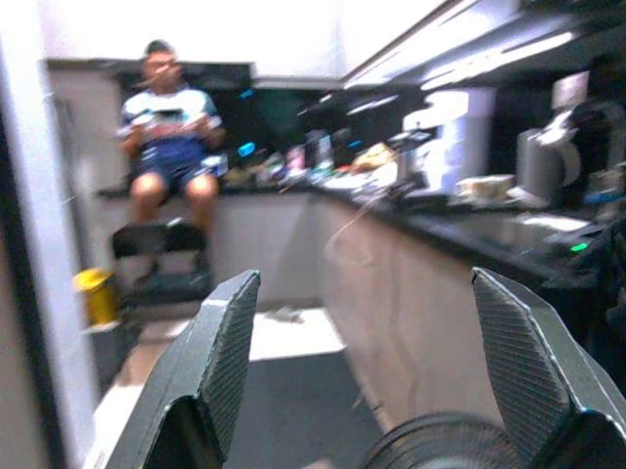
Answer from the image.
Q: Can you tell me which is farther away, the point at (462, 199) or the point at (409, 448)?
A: point at (462, 199)
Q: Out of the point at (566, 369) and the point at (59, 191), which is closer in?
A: point at (566, 369)
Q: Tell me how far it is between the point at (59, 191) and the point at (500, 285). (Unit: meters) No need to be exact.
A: 1.19
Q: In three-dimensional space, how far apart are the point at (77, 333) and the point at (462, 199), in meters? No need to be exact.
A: 1.17
